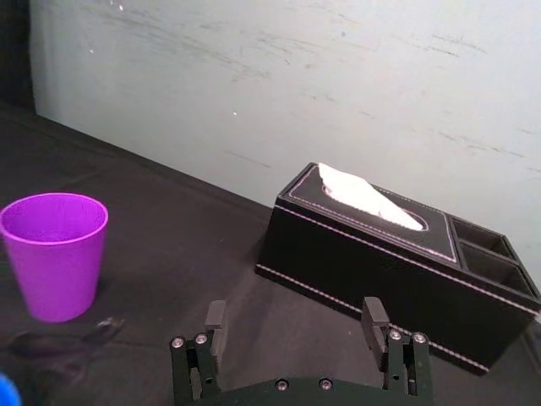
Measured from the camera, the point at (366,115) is 63.2 cm away.
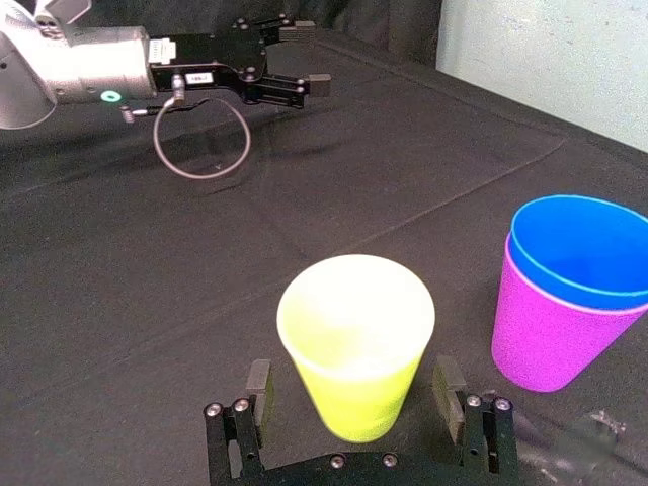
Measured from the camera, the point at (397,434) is 20.5 cm away.
